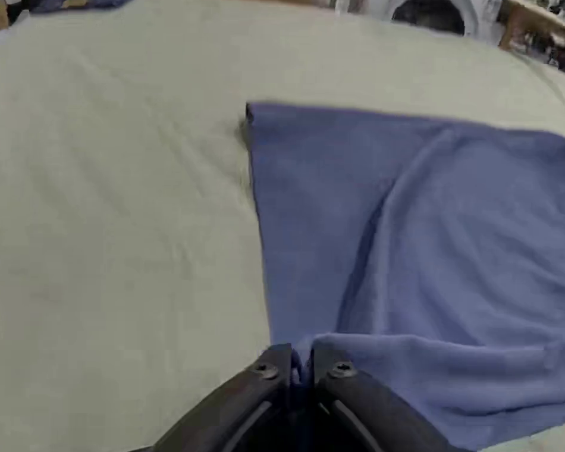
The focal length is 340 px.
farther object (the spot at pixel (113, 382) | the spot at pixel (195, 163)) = The spot at pixel (195, 163).
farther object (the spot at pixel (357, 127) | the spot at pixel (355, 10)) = The spot at pixel (355, 10).
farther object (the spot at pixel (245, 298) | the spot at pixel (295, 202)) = The spot at pixel (295, 202).
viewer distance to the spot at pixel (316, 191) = 30.2 centimeters.
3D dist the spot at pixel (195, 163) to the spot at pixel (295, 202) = 10.6 centimeters.
